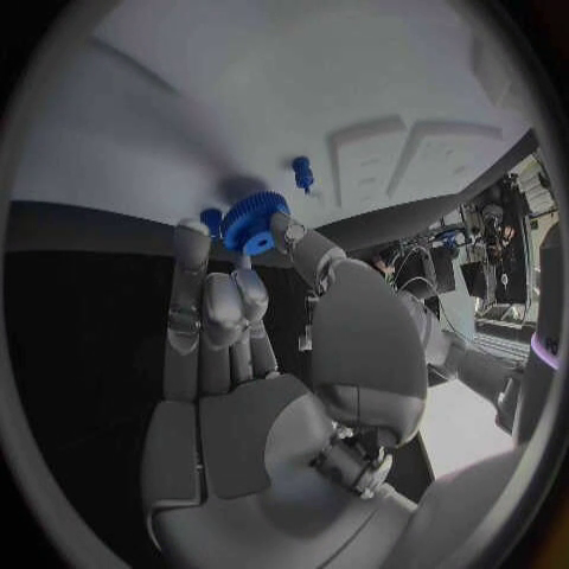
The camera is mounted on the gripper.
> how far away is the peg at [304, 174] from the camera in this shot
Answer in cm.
10.3 cm.
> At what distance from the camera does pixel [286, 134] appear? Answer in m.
0.082 m.
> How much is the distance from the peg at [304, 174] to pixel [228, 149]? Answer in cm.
5.4 cm.
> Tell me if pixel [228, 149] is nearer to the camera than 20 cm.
Yes.
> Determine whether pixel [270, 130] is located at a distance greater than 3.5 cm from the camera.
Yes.
